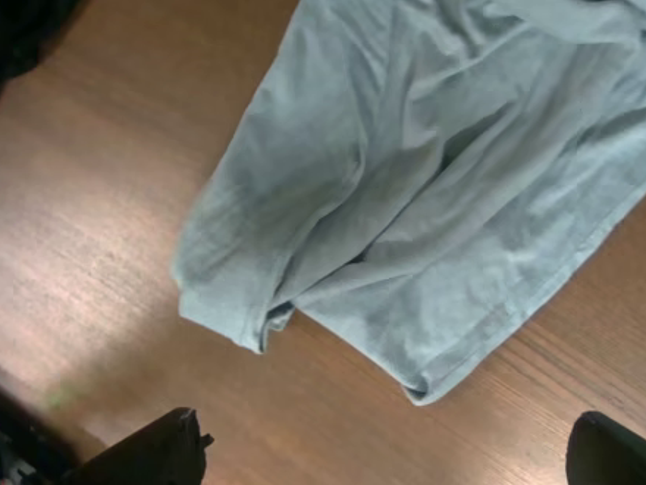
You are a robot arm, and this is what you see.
gripper to the cloth at pixel (466, 124): go left or go right?

right

For the cloth at pixel (466, 124), give the up-or-down offset from the gripper's boresight in the wrist image. Give it in centimetres. No need to be exact. Don't use digits.

two centimetres up

Along the approach vector, what's the offset from the TCP to the cloth at pixel (466, 124) in centimetres? No need to be exact. Don't use digits.

twenty-six centimetres

